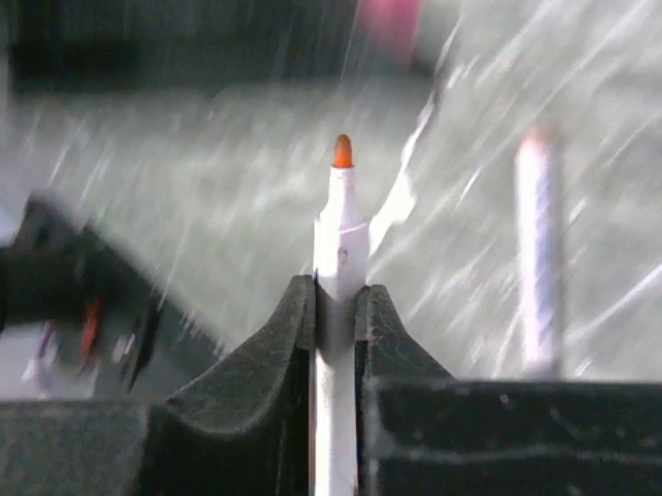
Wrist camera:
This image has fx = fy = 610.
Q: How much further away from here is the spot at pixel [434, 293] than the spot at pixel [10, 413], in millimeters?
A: 240 millimeters
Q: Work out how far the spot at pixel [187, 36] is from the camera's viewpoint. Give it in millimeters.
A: 117 millimeters
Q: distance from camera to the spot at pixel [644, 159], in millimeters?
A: 214 millimeters
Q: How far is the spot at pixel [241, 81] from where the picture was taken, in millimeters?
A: 119 millimeters
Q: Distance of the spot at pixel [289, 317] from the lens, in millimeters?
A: 119 millimeters
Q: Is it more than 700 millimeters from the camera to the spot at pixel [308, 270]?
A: No
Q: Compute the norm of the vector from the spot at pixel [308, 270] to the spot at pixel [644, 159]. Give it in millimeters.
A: 178 millimeters
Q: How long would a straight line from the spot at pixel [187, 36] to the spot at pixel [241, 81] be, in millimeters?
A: 13 millimeters
